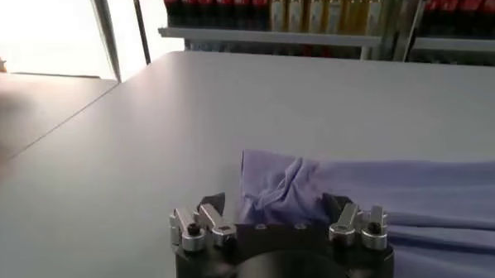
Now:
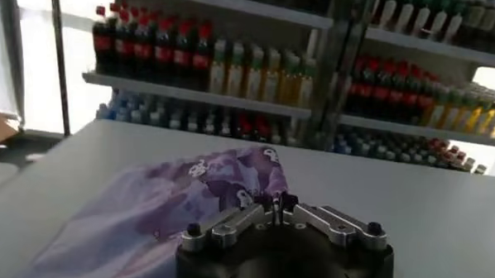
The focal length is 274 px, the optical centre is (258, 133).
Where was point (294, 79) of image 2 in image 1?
[360, 3]
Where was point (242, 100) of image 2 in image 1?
[307, 35]
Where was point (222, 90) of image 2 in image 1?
[283, 27]
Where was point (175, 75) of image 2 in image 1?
[237, 18]
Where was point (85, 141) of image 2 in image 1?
[163, 65]
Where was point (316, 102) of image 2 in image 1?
[387, 26]
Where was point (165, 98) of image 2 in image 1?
[233, 44]
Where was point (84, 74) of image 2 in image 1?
[159, 30]
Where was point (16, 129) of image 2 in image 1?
hidden
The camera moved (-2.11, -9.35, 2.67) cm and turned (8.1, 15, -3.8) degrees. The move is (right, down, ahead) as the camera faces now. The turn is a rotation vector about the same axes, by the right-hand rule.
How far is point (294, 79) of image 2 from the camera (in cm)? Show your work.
Match in image 1: (360, 3)
Lens distortion: small
Corrected for the turn = (360, 3) rotated by (-8.1, -15, 3.8) degrees = (287, 58)
Parallax in y = 58 − 79 = -21 px
Pixels from centre = 58 − 133 = -75 px
Depth = (focal length × move down − pixels from centre × move ahead) ÷ parallax = (274 × (-9.35) − (-75) × 2.67) ÷ (-21) = (-2561.9 − (-200.25)) ÷ (-21) = -2361.65 ÷ (-21) = 112.5 cm
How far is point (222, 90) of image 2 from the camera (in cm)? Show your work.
Match in image 1: (283, 27)
Lens distortion: small
Corrected for the turn = (283, 27) rotated by (-8.1, -15, 3.8) degrees = (217, 68)
Parallax in y = 68 − 90 = -22 px
Pixels from centre = 68 − 133 = -65 px
Depth = (focal length × move down − pixels from centre × move ahead) ÷ parallax = (274 × (-9.35) − (-65) × 2.67) ÷ (-22) = (-2561.9 − (-173.55)) ÷ (-22) = -2388.35 ÷ (-22) = 108.6 cm
